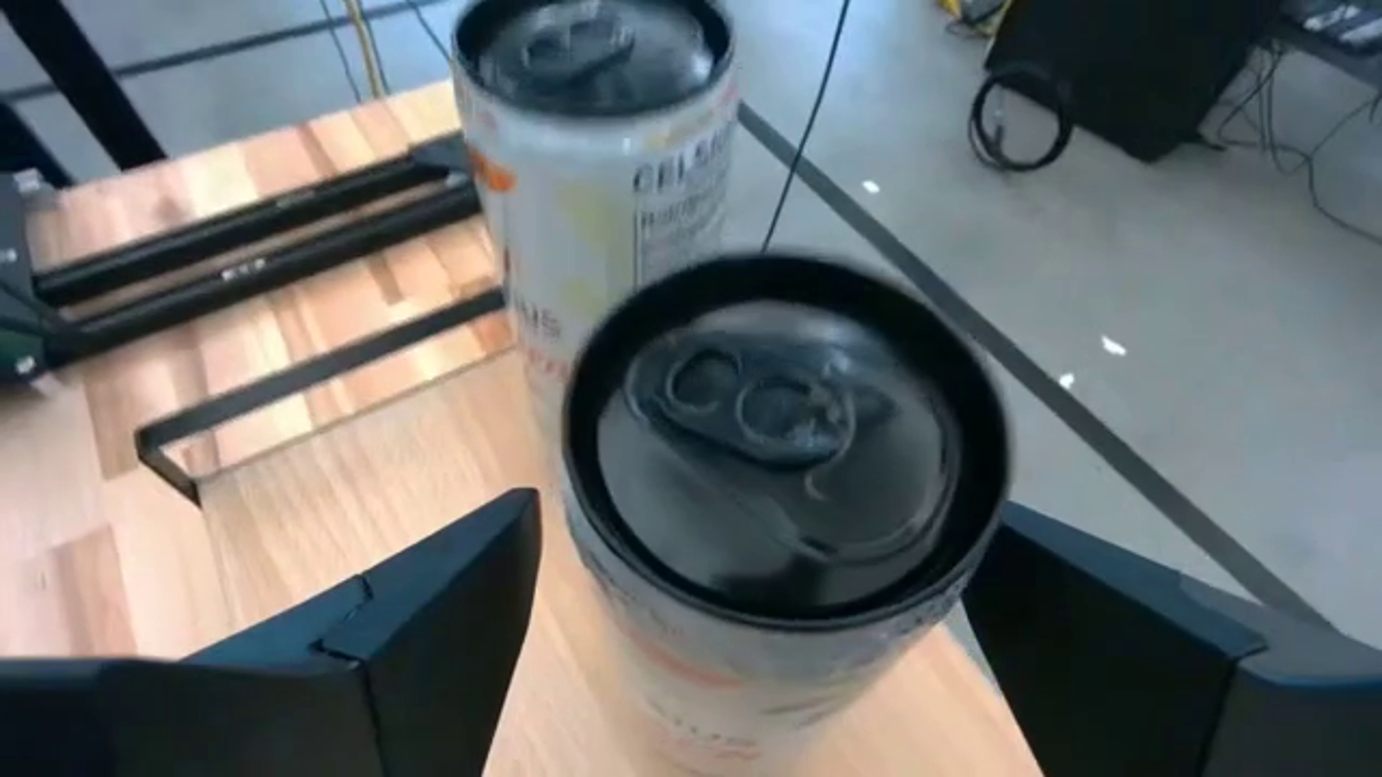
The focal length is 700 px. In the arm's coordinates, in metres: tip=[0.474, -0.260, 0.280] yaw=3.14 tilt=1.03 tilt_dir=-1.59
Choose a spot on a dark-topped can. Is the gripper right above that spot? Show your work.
Dark-topped can: pixel (761, 508)
Going straight down, the gripper lands at: (754, 512)
Error right in the picture ≈ -0.002 m
Error up in the picture ≈ -0.012 m
Picture right, in the arm's axes = (cos(yaw), sin(yaw)) = (cos(3.14), sin(3.14)) = (-1.000, 0.002)
Picture up, in the arm's axes = (-sin(yaw), cos(yaw)) = (-0.002, -1.000)
Move = error right · picture right + error up · picture up = -0.002 · (-1.000, 0.002) + (-0.012) · (-0.002, -1.000) = (0.002, 0.012) m
New position = tip + move = (0.474, -0.260) + (0.002, 0.012) = (0.476, -0.248) m
Length of the move = √(0.002² + 0.012²) = 0.012 m
Lined up (within 0.02 m)? 0.012 < 0.02, so yes
